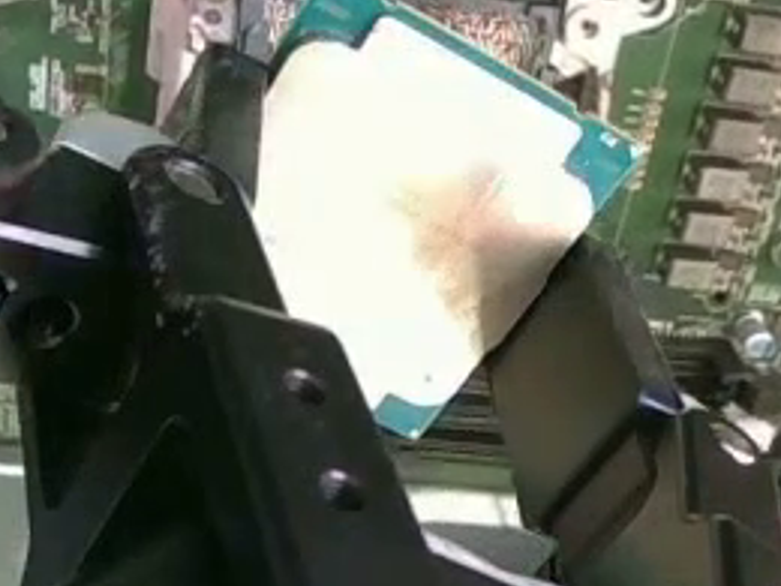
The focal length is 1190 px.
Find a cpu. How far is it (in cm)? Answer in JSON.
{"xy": [422, 223], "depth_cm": 14.7}
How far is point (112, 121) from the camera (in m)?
0.129
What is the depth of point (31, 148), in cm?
10.5
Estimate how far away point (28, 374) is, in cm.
10.8
